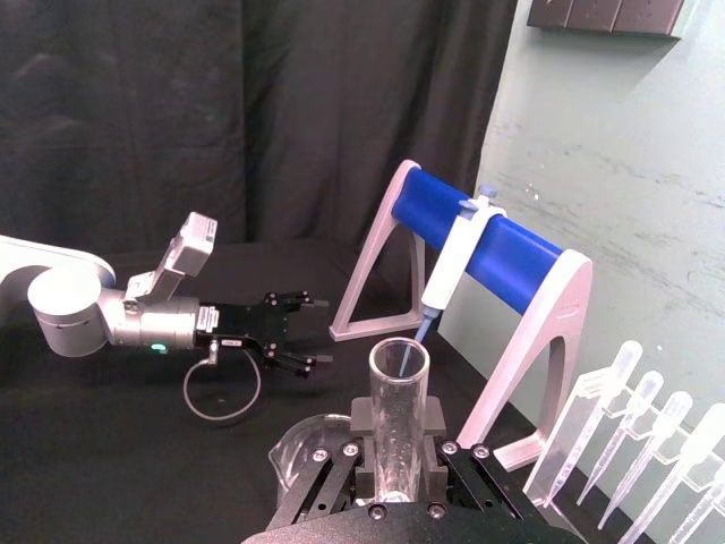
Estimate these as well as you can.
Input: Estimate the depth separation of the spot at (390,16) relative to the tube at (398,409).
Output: 0.662 m
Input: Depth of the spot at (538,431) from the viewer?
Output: 0.540 m
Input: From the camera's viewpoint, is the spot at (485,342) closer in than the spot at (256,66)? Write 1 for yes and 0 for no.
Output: 0
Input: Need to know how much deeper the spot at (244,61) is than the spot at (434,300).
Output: 0.271 m
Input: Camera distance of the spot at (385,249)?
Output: 1.029 m
